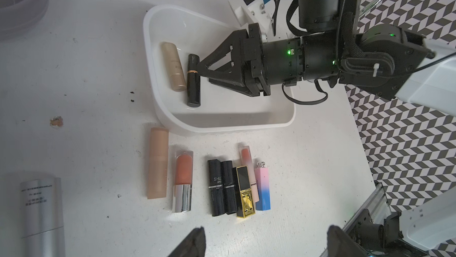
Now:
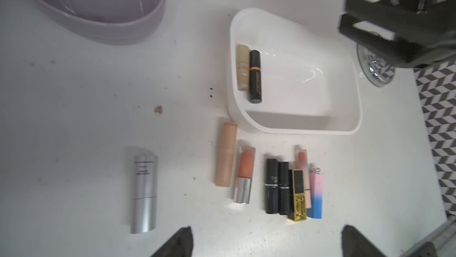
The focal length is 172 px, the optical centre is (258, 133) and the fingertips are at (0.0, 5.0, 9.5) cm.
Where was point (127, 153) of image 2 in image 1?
[11, 181]
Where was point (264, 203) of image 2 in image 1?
[210, 206]
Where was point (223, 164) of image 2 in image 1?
[156, 174]
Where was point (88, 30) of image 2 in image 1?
out of view
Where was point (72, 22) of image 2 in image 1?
out of view
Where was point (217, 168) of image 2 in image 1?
[148, 179]
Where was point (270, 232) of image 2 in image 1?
[220, 234]
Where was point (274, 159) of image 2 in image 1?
[215, 160]
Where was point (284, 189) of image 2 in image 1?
[229, 188]
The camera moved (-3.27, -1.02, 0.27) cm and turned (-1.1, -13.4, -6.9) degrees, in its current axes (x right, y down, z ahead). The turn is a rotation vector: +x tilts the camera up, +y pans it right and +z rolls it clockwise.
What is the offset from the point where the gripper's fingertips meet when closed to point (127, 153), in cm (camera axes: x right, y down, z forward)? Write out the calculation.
Same point in image 1: (11, 181)
Lens distortion: small
Without the rotation = (11, 181) rotated by (1.1, 13.4, 6.9) degrees = (102, 146)
Disparity in x = 102 − 127 = -25 px
Pixels from centre = 102 − 258 = -156 px
Depth = (focal length × move right − pixels from centre × move ahead) / disparity = (172 × (-3.27) − (-156) × 0.27) / (-25) = (-562.44 − (-42.12)) / (-25) = -520.32 / (-25) = 20.8 cm
Right of the camera ≈ -16.0 cm
Down from the camera ≈ 2.3 cm
From the fingertips = (right, down, depth) − fingertips = (-16.0, 2.3, 20.8) − (0.0, 5.0, 9.5) = (-16.0, -2.7, 11.3) cm
Would closing now pinch that exact spot? no
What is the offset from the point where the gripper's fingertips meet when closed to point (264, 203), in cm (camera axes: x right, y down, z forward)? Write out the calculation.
Same point in image 1: (210, 206)
Lens distortion: small
Without the rotation = (210, 206) rotated by (1.1, 13.4, 6.9) degrees = (244, 196)
Disparity in x = 244 − 264 = -20 px
Pixels from centre = 244 − 258 = -14 px
Depth = (focal length × move right − pixels from centre × move ahead) / disparity = (172 × (-3.27) − (-14) × 0.27) / (-20) = (-562.44 − (-3.78)) / (-20) = -558.66 / (-20) = 27.9 cm
Right of the camera ≈ 1.0 cm
Down from the camera ≈ 10.5 cm
From the fingertips = (right, down, depth) − fingertips = (1.0, 10.5, 27.9) − (0.0, 5.0, 9.5) = (1.0, 5.5, 18.4) cm
Would closing now pinch that exact spot? no
